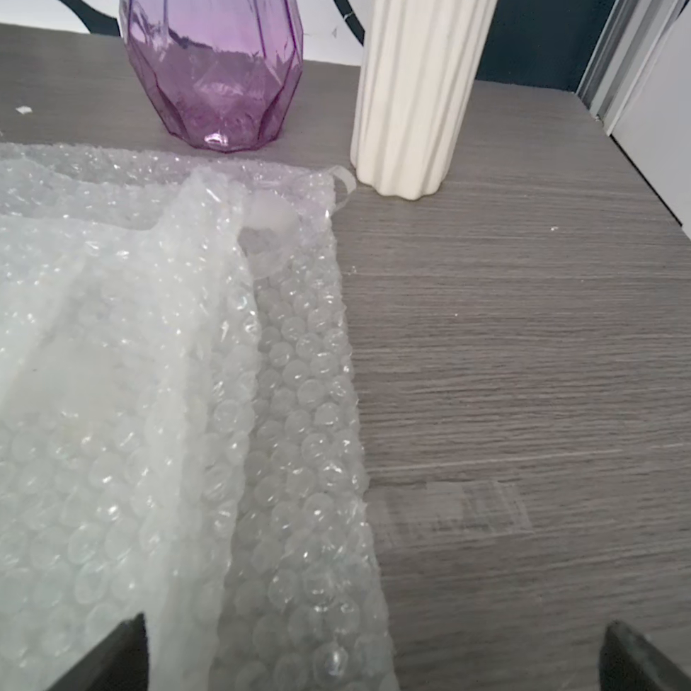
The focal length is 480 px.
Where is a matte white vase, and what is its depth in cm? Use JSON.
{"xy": [418, 67], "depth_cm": 22.3}
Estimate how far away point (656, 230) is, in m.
0.297
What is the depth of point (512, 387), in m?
0.202
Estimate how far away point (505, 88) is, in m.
0.400
